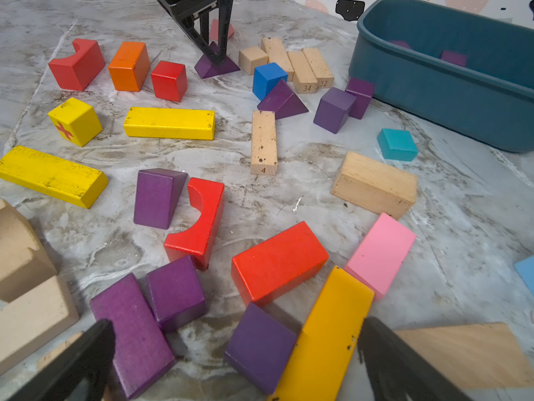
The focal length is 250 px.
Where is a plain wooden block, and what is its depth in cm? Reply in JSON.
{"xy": [371, 184], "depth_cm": 20.4}
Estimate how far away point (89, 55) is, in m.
0.305
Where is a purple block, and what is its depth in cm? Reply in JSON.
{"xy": [145, 358], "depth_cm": 13.9}
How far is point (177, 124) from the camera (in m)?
0.255
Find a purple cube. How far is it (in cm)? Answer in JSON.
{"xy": [262, 341], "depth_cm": 13.3}
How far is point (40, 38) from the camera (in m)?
0.373
